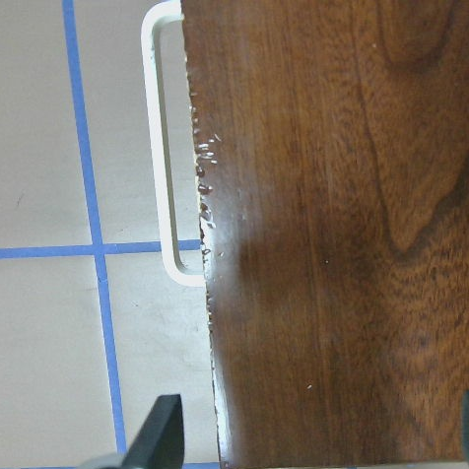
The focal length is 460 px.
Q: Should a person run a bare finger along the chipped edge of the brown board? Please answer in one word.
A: No
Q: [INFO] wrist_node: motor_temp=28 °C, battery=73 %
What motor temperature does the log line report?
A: 28 °C
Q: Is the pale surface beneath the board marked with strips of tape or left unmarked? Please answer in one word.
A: Taped
Q: Should you shift left or right to be lined up with the whitish handle at [157, 148]?
A: Left.
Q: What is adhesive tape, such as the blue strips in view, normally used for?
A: It is normally used for marking, masking or holding things in place.
